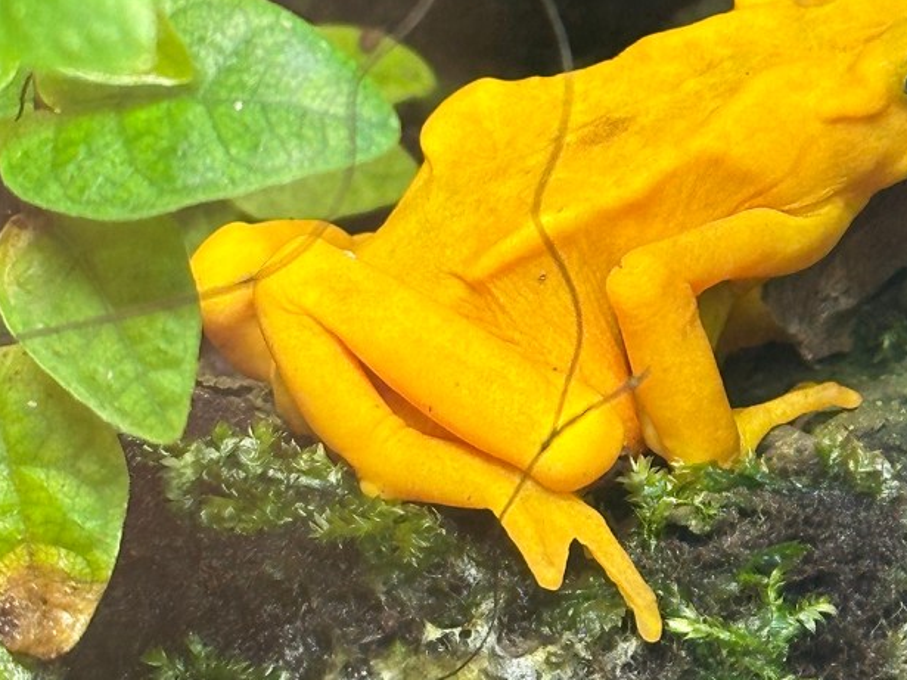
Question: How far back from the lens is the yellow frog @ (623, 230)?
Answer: approx. 11.5 centimetres

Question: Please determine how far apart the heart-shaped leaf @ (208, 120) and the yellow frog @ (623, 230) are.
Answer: approx. 3.4 centimetres

